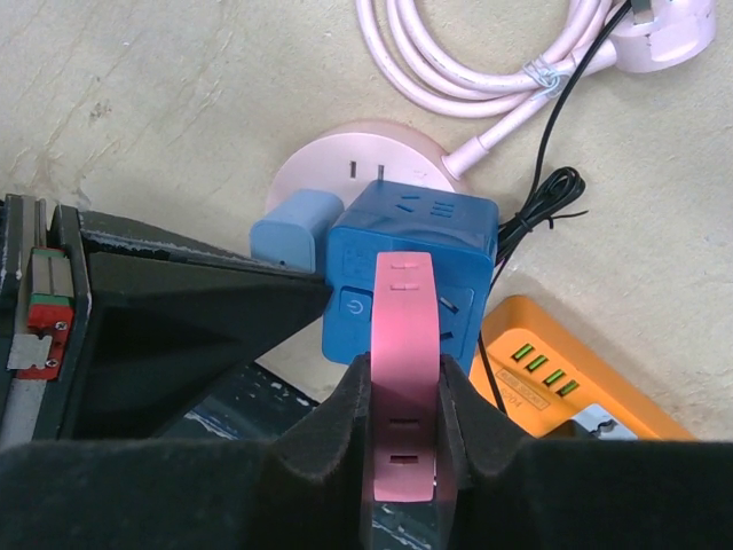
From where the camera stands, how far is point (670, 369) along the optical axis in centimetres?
25.7

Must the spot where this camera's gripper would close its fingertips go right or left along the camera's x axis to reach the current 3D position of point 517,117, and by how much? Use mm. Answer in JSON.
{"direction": "right", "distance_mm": 55}

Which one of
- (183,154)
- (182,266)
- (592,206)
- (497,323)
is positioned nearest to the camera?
(182,266)

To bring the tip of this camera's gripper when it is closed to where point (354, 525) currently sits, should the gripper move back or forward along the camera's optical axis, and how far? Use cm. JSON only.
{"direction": "back", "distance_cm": 8.3}

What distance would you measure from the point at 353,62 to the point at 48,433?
0.612ft

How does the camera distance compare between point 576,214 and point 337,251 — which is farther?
point 576,214

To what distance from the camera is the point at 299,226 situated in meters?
0.196

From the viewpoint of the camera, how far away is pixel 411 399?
0.394ft

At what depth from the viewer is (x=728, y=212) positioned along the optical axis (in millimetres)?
215

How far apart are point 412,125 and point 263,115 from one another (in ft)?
0.248

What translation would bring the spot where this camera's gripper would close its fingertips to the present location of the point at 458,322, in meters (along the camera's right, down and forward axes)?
(0.021, -0.011, 0.028)

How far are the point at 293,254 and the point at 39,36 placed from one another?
189 millimetres

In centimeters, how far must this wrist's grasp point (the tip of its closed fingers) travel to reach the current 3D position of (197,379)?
7.0

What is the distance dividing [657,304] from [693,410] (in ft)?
0.245

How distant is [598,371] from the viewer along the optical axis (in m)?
0.249

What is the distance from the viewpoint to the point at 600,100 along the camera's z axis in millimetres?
210

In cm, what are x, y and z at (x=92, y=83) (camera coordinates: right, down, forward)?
(-14.2, -10.0, 27.2)

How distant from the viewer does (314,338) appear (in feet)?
1.016

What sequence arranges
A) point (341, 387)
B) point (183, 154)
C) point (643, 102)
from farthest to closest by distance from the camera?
point (183, 154), point (643, 102), point (341, 387)

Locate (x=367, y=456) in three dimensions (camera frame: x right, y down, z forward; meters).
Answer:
(0.000, 0.029, 0.079)

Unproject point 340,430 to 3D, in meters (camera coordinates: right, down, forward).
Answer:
(-0.004, 0.027, 0.088)

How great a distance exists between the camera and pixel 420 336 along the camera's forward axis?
122 millimetres

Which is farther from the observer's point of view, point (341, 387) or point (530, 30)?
point (530, 30)

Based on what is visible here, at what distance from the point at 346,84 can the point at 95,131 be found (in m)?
0.145

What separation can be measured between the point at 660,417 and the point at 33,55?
38.4 cm

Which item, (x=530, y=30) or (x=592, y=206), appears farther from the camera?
(x=592, y=206)

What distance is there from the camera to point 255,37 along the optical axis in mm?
239
